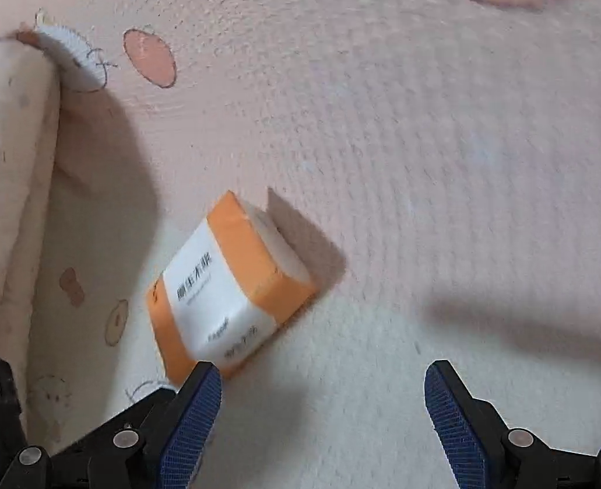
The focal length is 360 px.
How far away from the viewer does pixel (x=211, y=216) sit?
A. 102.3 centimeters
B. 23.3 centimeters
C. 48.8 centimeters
B. 23.3 centimeters
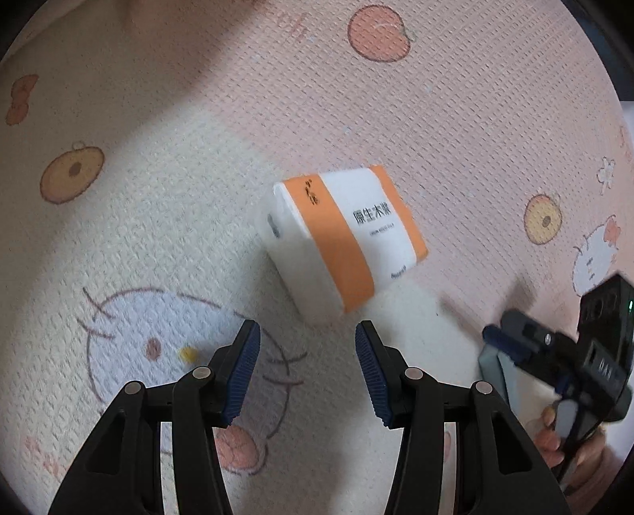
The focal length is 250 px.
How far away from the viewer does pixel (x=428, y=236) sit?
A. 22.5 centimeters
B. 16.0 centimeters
A. 22.5 centimeters
